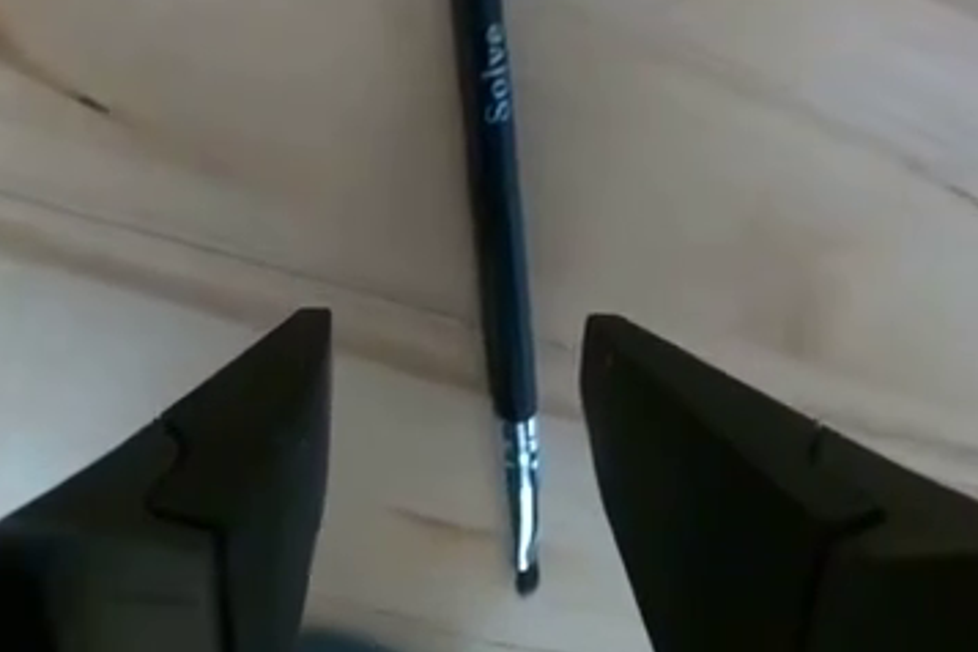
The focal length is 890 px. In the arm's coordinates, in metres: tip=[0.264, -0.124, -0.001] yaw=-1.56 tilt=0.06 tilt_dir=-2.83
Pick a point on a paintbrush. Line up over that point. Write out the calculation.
Paintbrush: pixel (483, 165)
Where the gripper would land: (454, 302)
Error right in the image ≈ 0.002 m
Error up in the image ≈ 0.021 m
Image right, in the arm's axes = (cos(yaw), sin(yaw)) = (cos(-1.56), sin(-1.56)) = (0.011, -1.000)
Image up, in the arm's axes = (-sin(yaw), cos(yaw)) = (1.000, 0.011)
Move = error right · image right + error up · image up = 0.002 · (0.011, -1.000) + 0.021 · (1.000, 0.011) = (0.021, -0.002) m
Goal = tip + move = (0.264, -0.124) + (0.021, -0.002) = (0.285, -0.126) m
Distance to move = √(0.021² + (-0.002)²) = 0.021 m
Lined up to begin with (within 0.02 m)? 0.021 ≥ 0.02, so no
